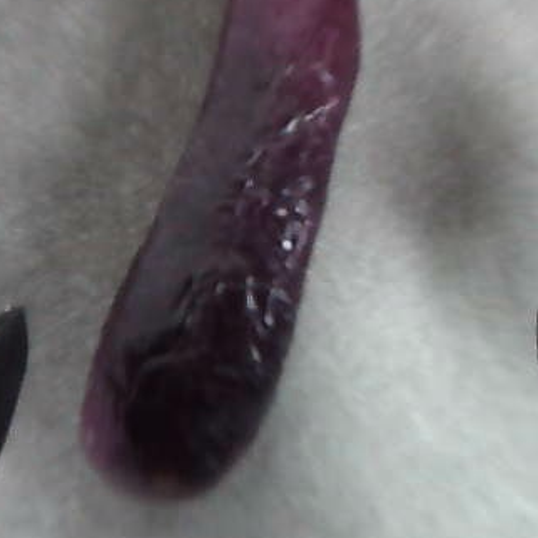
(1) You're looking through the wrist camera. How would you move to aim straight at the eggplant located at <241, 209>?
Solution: 1.0 cm to the left, 0.6 cm up.
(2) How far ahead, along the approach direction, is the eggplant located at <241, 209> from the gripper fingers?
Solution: 4.0 cm.
